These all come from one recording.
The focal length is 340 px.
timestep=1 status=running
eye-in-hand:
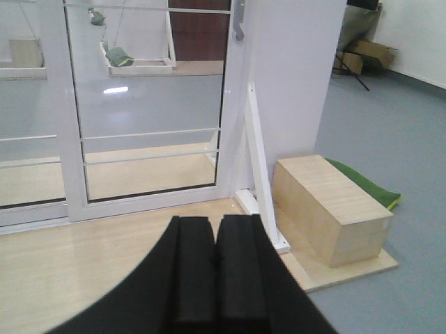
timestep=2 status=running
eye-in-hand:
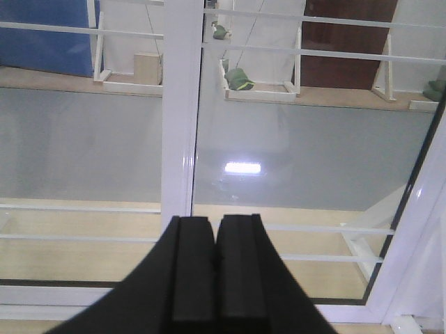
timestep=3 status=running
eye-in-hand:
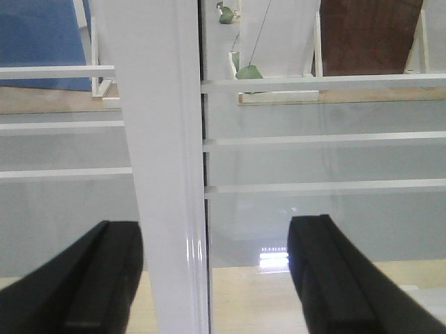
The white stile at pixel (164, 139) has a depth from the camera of 0.36 m.
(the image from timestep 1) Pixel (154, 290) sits 0.08 m from the camera.
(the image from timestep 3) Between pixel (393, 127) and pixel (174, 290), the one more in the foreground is pixel (393, 127).
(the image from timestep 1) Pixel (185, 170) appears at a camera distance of 1.56 m.
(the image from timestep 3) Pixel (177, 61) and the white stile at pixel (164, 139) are 0.08 m apart.
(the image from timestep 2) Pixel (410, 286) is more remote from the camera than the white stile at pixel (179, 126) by 0.27 m.
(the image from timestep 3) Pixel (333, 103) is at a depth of 0.36 m.
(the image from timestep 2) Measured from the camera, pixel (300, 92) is 0.79 m away.
